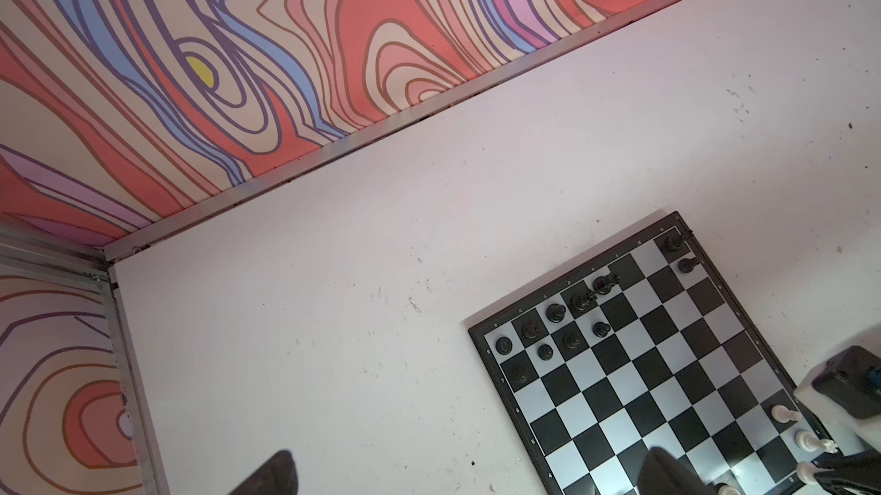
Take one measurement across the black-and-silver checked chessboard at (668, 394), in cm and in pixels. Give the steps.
True span ≈ 27.7 cm
Edges: (538, 471), (762, 339)
Span in pixels = √((762 - 538)² + (471 - 339)²) = 260 px
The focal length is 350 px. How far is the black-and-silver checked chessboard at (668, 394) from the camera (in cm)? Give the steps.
Depth = focal length × true span / span in pixels = 350 × 27.7 / 260 = 37.3 cm
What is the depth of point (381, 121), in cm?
47.9
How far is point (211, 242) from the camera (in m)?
0.425
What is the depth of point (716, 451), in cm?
35.0
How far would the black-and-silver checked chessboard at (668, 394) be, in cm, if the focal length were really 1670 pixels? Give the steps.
Depth = focal length × true span / span in pixels = 1670 × 27.7 / 260 = 177.9 cm
